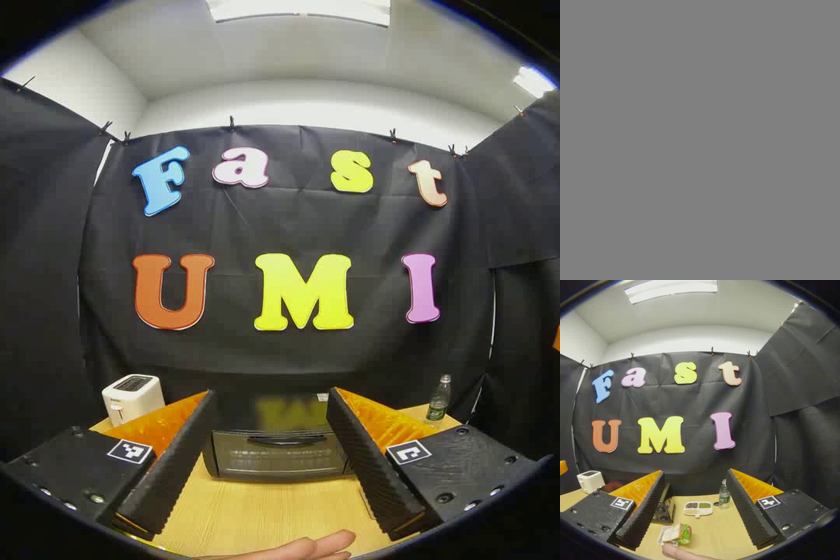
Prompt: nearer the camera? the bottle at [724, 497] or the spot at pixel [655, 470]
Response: The bottle at [724, 497]

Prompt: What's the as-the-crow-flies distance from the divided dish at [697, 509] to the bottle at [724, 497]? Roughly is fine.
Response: 17cm

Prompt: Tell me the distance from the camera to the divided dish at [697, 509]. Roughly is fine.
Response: 54cm

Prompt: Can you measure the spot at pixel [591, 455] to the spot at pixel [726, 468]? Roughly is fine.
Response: 115cm

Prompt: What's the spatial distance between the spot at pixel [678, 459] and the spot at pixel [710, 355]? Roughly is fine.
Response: 105cm

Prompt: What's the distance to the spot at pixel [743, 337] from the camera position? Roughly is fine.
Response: 135cm

